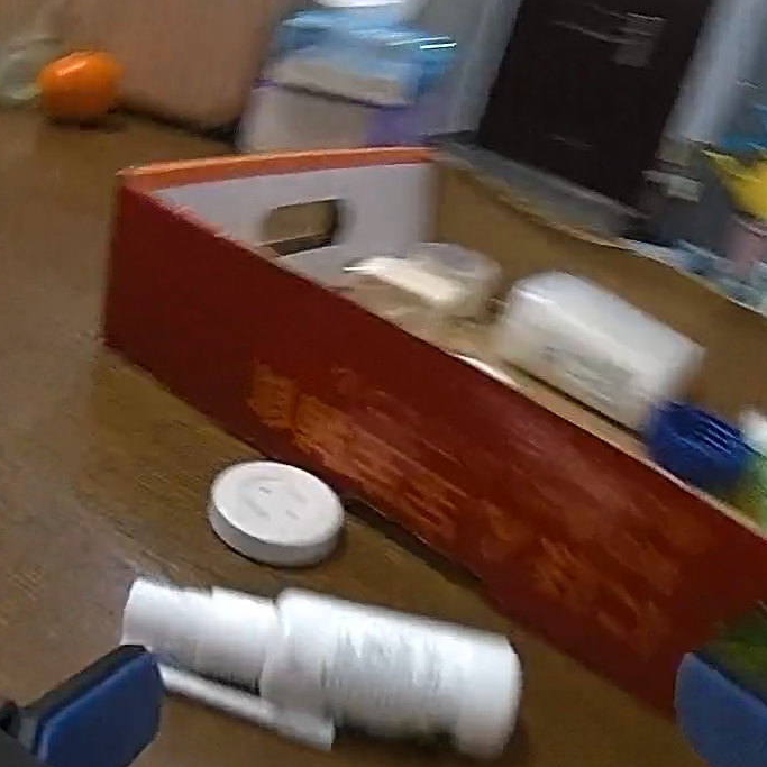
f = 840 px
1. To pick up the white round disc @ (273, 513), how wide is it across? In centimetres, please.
~4.3 cm
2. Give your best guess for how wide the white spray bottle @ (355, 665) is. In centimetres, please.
~3.6 cm
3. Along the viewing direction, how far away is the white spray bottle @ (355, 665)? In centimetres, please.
~19.1 cm
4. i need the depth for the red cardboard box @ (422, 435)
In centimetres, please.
~24.9 cm
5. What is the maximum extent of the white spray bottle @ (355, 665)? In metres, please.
~0.099 m
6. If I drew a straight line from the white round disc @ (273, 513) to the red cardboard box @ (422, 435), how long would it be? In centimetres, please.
~5.1 cm
